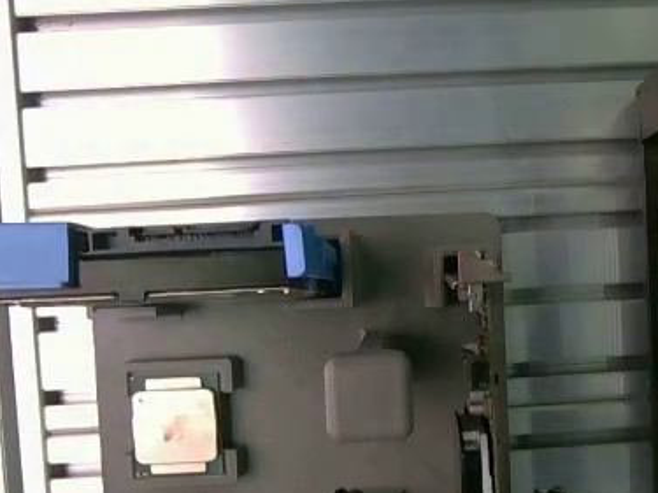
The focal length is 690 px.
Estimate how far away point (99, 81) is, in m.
0.37
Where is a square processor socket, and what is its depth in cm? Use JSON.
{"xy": [171, 420], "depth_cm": 35.1}
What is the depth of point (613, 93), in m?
0.37
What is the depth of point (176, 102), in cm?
36.9
